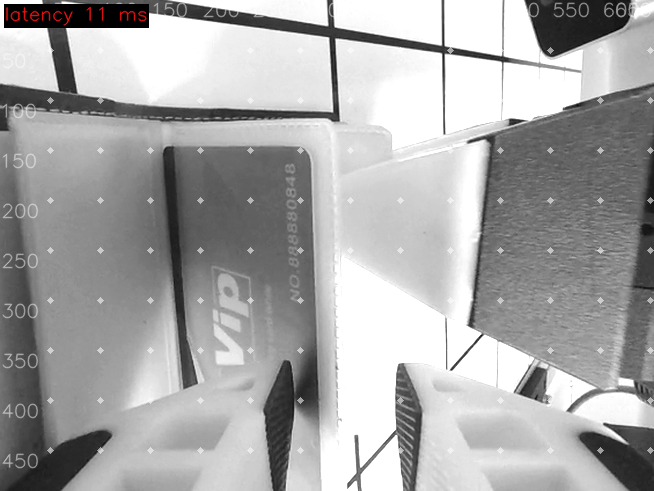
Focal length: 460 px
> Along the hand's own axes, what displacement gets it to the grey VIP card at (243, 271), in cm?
2.1 centimetres left / 1.9 centimetres up / 1.2 centimetres forward
